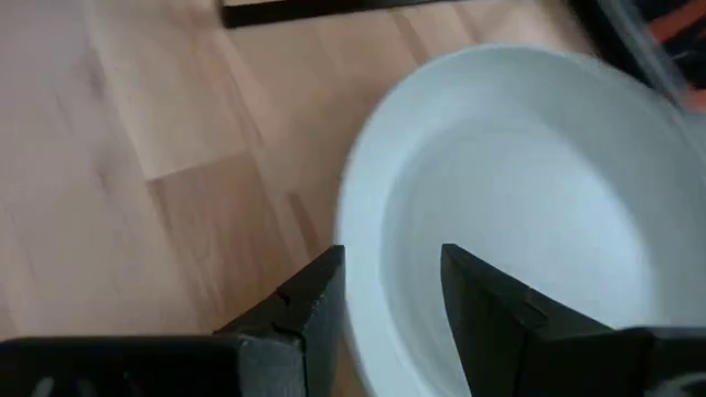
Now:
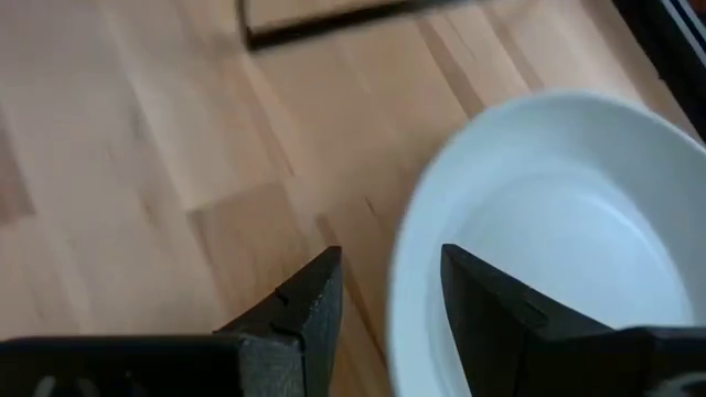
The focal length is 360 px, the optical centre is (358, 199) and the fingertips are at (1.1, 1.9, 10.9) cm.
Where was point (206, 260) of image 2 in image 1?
[168, 237]
